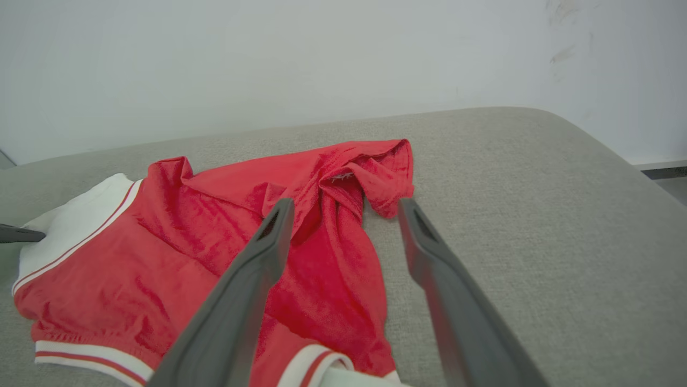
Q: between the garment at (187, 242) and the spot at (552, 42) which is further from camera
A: My answer is the spot at (552, 42).
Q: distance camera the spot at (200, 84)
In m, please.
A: The spot at (200, 84) sits about 0.548 meters away.
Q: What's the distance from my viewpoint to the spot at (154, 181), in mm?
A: About 275 millimeters from the camera.
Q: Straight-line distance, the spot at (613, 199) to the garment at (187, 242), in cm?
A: It comes to 39.7 centimeters.
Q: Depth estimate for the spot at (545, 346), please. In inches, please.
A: 6.2 inches from the camera.
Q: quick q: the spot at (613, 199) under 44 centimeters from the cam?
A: yes
